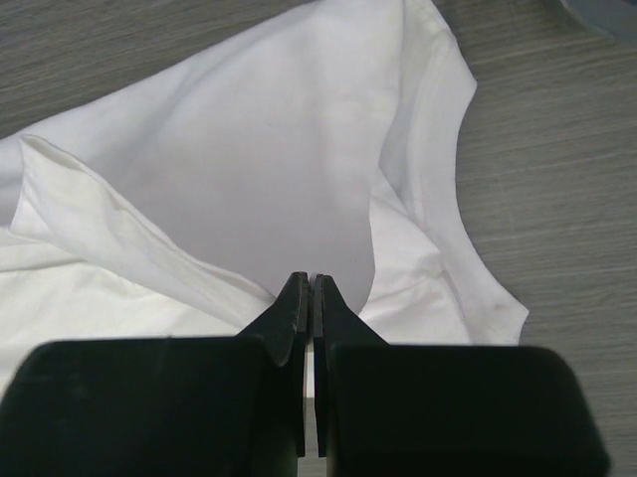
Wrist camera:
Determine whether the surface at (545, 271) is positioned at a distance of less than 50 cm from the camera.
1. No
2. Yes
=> 2
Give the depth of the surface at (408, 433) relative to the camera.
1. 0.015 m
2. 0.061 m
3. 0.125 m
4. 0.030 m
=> 4
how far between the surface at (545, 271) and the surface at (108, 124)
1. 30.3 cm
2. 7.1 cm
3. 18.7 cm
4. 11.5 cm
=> 1
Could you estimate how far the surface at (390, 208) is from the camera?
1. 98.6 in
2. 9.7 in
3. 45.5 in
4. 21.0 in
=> 2
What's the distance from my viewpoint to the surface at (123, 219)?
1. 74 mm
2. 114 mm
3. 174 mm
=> 3
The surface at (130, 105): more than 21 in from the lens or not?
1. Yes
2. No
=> 2
